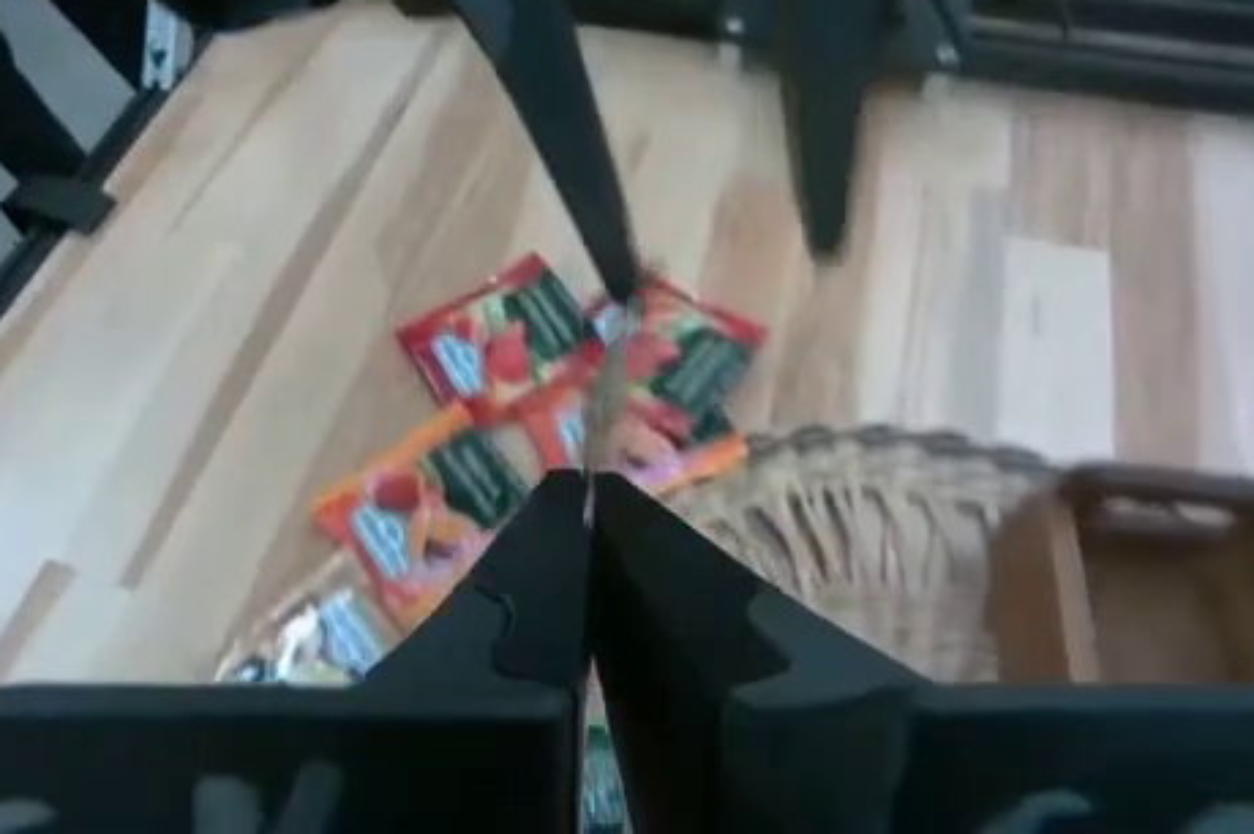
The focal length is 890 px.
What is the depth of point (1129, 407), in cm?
35.3
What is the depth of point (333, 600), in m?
0.333
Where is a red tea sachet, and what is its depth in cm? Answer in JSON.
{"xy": [505, 342], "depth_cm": 39.0}
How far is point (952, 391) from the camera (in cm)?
36.4
